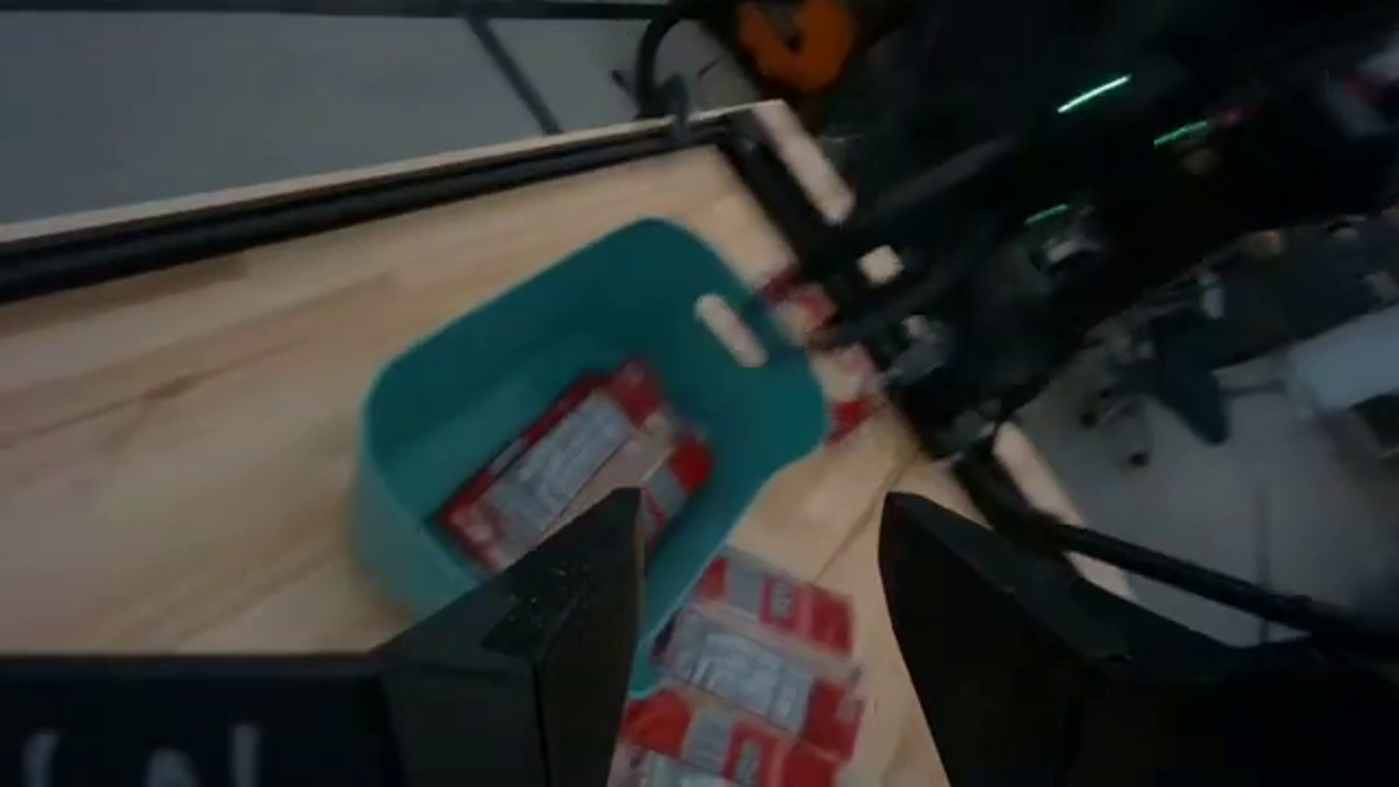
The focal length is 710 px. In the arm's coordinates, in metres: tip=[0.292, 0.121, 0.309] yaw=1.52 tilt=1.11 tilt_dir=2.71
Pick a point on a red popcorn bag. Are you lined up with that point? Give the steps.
Red popcorn bag: at (783, 685)
Where the gripper would land if lowered vertically: (314, 777)
Gap right in the image ≈ 0.253 m
Gap up in the image ≈ 0.070 m
Image right, in the arm's axes = (cos(yaw), sin(yaw)) = (cos(1.52), sin(1.52)) = (0.051, 0.999)
Image up, in the arm's axes = (-sin(yaw), cos(yaw)) = (-0.999, 0.051)
Move = gap right × image right + gap up × image up = 0.253 × (0.051, 0.999) + 0.070 × (-0.999, 0.051) = (-0.057, 0.256) m
Goal = tip + move = (0.292, 0.121) + (-0.057, 0.256) = (0.235, 0.377) m
Distance to move = √((-0.057)² + 0.256²) = 0.262 m
Lined up (within 0.02 m)? 0.262 ≥ 0.02, so no
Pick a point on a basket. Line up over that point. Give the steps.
Basket: at (600, 313)
Where the gripper would land if lowered vertically: (314, 777)
Gap right in the image ≈ 0.092 m
Gap up in the image ≈ 0.299 m
Image right, in the arm's axes = (cos(yaw), sin(yaw)) = (cos(1.52), sin(1.52)) = (0.051, 0.999)
Image up, in the arm's axes = (-sin(yaw), cos(yaw)) = (-0.999, 0.051)
Move = gap right × image right + gap up × image up = 0.092 × (0.051, 0.999) + 0.299 × (-0.999, 0.051) = (-0.294, 0.107) m
Goal = tip + move = (0.292, 0.121) + (-0.294, 0.107) = (-0.002, 0.228) m
Distance to move = √((-0.294)² + 0.107²) = 0.313 m
Lined up to begin with (within 0.02 m)? 0.313 ≥ 0.02, so no
